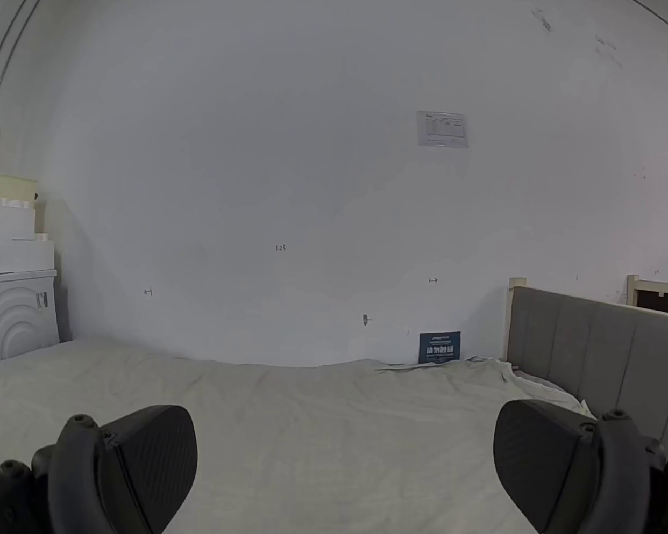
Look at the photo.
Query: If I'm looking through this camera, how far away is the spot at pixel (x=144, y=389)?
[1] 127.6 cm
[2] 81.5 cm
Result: [2]
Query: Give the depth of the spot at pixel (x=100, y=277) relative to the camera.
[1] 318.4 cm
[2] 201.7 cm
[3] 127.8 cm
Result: [3]
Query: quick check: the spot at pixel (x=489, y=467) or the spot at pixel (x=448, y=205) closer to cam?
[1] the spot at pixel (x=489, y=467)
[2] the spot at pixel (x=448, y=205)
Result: [1]
